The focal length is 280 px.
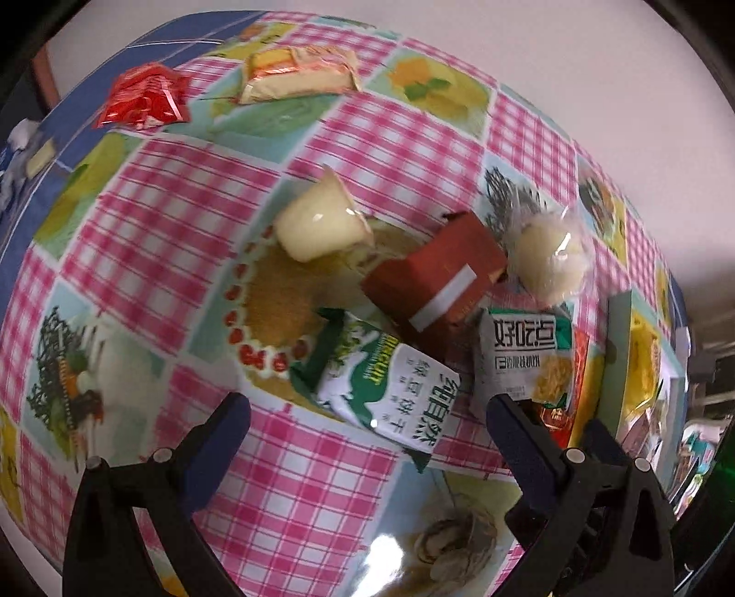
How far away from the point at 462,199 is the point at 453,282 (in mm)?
85

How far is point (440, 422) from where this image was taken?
11.8 cm

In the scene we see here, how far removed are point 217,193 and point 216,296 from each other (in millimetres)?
66

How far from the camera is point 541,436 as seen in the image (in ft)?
0.238

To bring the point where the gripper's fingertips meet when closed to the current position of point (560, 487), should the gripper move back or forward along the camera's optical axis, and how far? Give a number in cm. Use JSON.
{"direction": "back", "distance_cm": 7.7}

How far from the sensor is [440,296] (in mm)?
131

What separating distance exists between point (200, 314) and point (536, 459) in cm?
15.5

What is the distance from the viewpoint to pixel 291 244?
4.98 inches

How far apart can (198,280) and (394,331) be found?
10.8 cm

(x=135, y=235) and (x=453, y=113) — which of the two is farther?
(x=453, y=113)

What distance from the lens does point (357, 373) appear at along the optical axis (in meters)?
0.112

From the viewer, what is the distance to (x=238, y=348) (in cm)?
12.8

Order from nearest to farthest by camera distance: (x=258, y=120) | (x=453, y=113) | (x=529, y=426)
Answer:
1. (x=529, y=426)
2. (x=258, y=120)
3. (x=453, y=113)

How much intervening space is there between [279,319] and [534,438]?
0.121 meters

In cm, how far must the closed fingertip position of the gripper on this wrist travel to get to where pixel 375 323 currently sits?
3.5

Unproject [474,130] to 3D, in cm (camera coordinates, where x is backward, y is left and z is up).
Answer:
(-20.6, -10.0, 17.0)

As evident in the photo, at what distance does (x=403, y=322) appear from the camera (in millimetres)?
144

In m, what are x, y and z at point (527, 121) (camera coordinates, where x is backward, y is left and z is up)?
(-0.228, -0.185, 0.222)

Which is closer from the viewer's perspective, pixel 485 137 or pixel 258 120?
pixel 258 120

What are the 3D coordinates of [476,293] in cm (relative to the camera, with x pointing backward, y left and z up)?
(-13.8, -5.7, 1.1)

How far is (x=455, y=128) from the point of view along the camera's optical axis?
0.658ft

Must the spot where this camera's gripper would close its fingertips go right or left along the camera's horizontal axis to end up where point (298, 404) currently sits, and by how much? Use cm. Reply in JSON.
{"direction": "left", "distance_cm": 3.2}

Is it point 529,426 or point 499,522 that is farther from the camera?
point 499,522

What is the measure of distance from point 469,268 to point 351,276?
0.207 ft

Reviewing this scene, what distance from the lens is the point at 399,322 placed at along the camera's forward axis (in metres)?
0.145

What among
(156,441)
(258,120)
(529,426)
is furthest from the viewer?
(258,120)

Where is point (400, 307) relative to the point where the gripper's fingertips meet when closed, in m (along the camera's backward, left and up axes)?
(-0.010, -0.017, 0.038)
